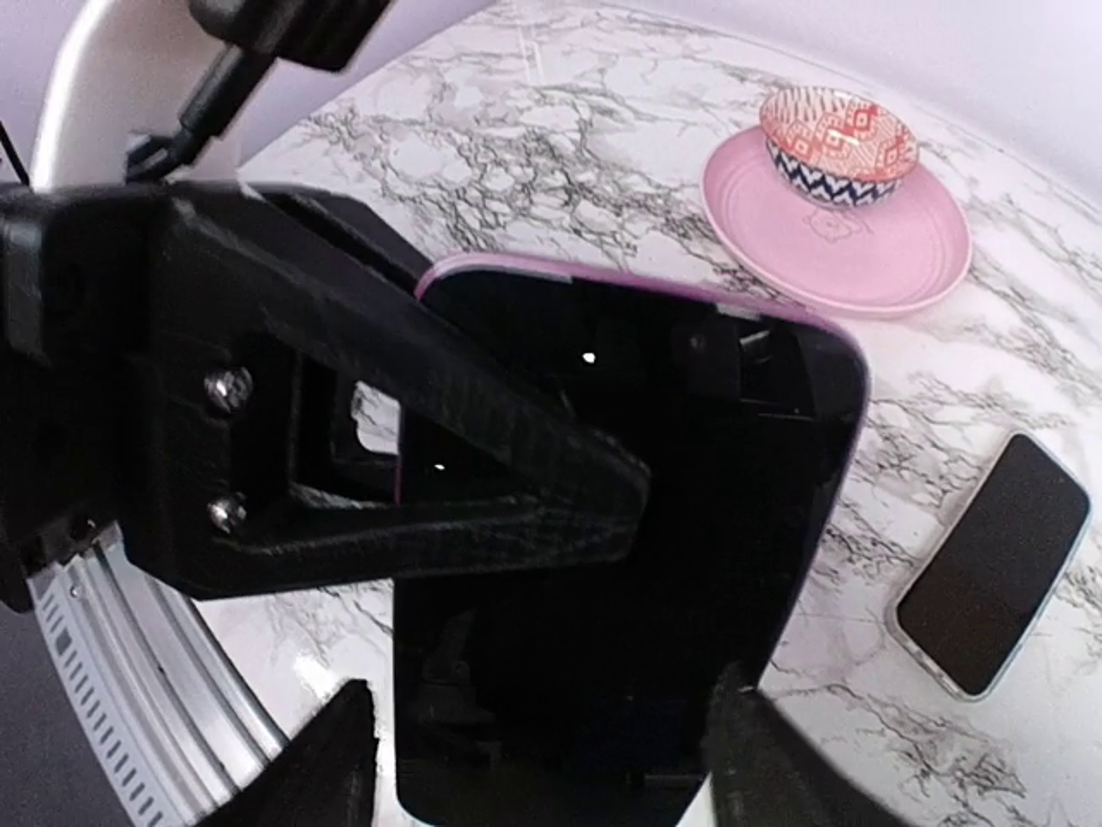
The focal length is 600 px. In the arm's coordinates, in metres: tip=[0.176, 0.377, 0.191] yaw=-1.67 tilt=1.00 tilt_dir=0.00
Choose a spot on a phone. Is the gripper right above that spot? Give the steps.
Phone: pixel (970, 607)
Going straight down, the gripper lands at: (558, 713)
Offset right in the image: about 0.189 m
Offset up in the image: about 0.028 m
Image right, in the arm's axes = (cos(yaw), sin(yaw)) = (cos(-1.67), sin(-1.67)) = (-0.099, -0.995)
Image up, in the arm's axes = (-sin(yaw), cos(yaw)) = (0.995, -0.099)
Move = offset right * image right + offset up * image up = 0.189 * (-0.099, -0.995) + 0.028 * (0.995, -0.099) = (0.009, -0.191) m
Target = tip + move = (0.176, 0.377) + (0.009, -0.191) = (0.185, 0.186) m
Distance to move = sqrt(0.009^2 + (-0.191)^2) = 0.191 m
Lined up (within 0.02 m)? 0.191 >= 0.02, so no
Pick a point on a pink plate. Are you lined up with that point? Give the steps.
Pink plate: pixel (882, 259)
Going straight down, the gripper lands at: (558, 713)
Offset right in the image: about 0.211 m
Offset up in the image: about 0.260 m
Image right, in the arm's axes = (cos(yaw), sin(yaw)) = (cos(-1.67), sin(-1.67)) = (-0.099, -0.995)
Image up, in the arm's axes = (-sin(yaw), cos(yaw)) = (0.995, -0.099)
Move = offset right * image right + offset up * image up = 0.211 * (-0.099, -0.995) + 0.260 * (0.995, -0.099) = (0.238, -0.236) m
Target = tip + move = (0.176, 0.377) + (0.238, -0.236) = (0.414, 0.141) m
Distance to move = sqrt(0.238^2 + (-0.236)^2) = 0.335 m
Lined up (within 0.02 m)? 0.335 >= 0.02, so no
